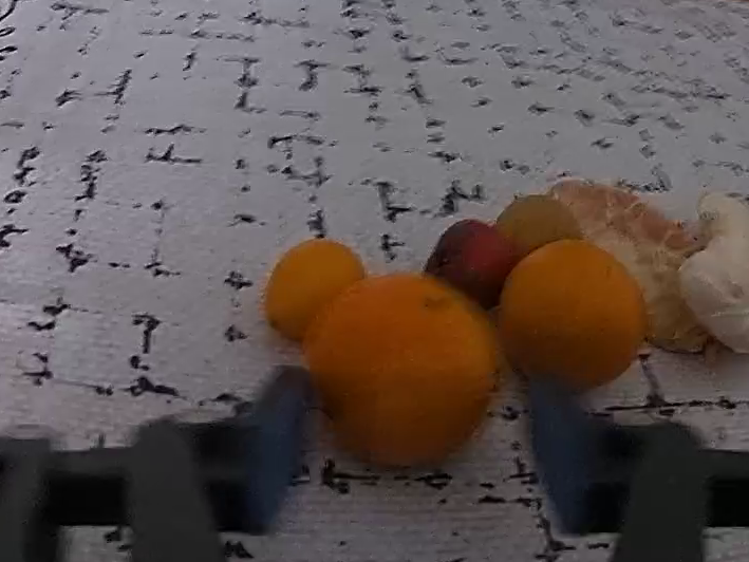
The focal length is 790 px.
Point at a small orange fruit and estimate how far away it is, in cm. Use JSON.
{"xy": [319, 267], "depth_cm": 18.4}
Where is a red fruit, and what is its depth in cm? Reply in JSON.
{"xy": [471, 258], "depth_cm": 20.0}
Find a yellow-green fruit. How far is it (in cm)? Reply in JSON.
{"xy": [536, 220], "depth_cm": 21.9}
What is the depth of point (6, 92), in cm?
24.5
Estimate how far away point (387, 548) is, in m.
0.148
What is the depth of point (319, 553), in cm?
14.3
